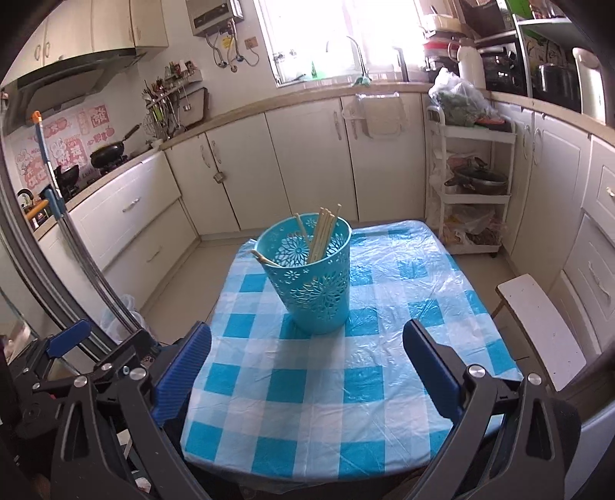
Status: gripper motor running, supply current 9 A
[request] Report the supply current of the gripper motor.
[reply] 9 A
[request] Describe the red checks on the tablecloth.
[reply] The checks are blue and white, not red
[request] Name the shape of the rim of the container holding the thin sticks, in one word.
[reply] Round
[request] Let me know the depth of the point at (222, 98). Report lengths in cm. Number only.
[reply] 137.9
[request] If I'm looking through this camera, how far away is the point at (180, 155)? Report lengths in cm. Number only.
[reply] 117.7
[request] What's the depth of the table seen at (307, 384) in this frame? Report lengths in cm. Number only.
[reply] 30.6
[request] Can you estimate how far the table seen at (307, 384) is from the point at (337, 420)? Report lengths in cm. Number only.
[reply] 7.4
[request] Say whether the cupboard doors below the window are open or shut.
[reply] They're shut
